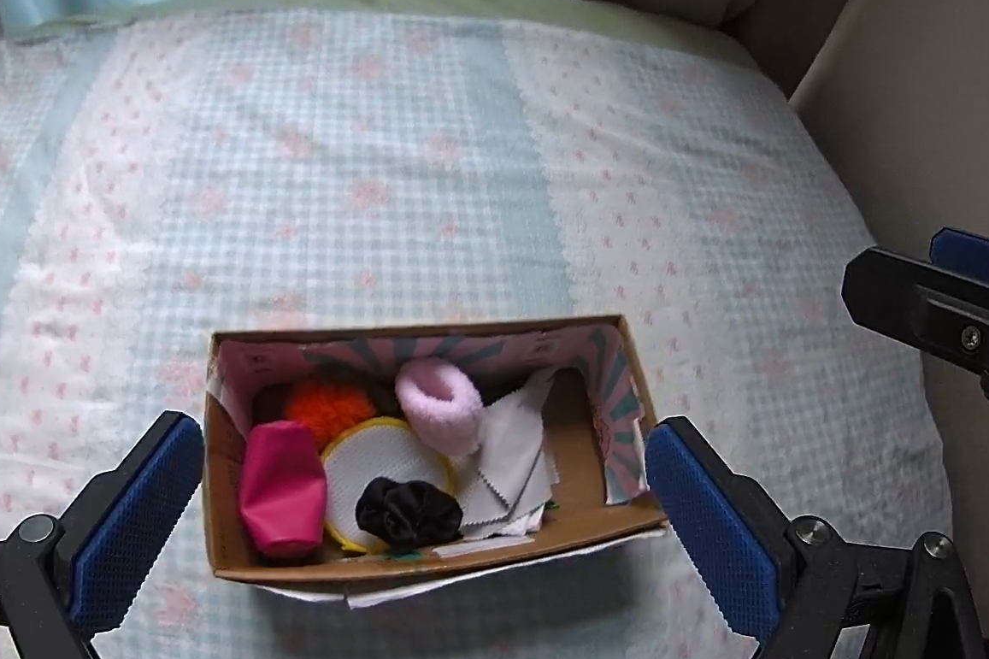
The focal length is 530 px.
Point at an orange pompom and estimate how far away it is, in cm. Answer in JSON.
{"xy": [329, 407], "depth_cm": 38.0}
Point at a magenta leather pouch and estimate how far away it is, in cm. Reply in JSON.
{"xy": [281, 491], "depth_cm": 34.3}
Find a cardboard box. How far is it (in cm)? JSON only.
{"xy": [599, 407], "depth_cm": 43.2}
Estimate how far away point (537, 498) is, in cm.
35.9
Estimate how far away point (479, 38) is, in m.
0.711
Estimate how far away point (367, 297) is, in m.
0.496
